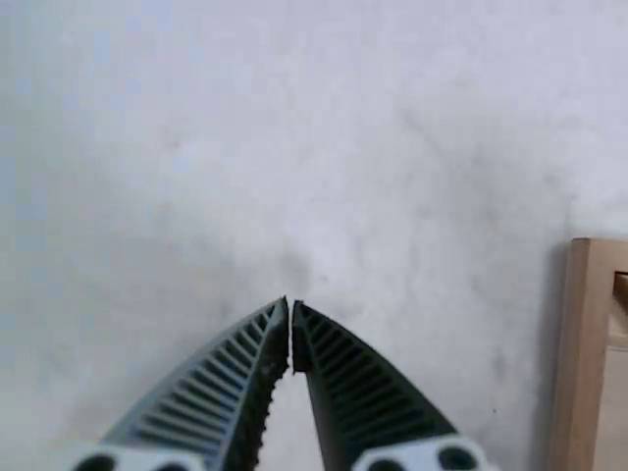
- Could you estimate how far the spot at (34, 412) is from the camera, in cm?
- I'd estimate 13.2cm.
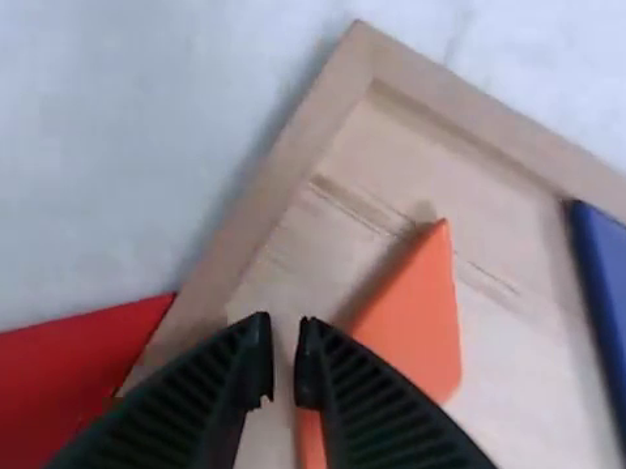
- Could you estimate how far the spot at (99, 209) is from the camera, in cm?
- I'd estimate 12.8cm.
